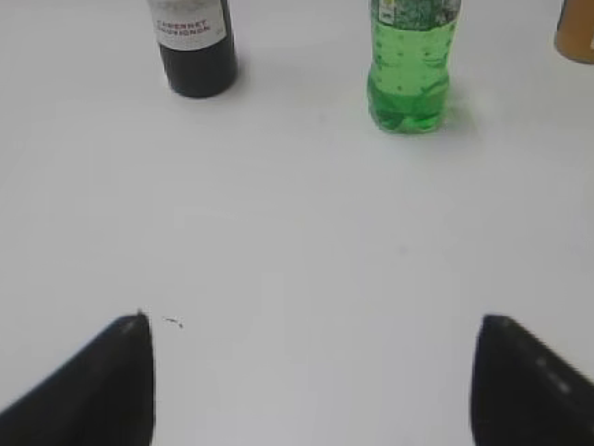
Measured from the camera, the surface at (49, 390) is 91mm away.
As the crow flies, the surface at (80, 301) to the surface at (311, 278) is 136mm.
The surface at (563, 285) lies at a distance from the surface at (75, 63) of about 408mm.
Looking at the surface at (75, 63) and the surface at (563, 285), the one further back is the surface at (75, 63).
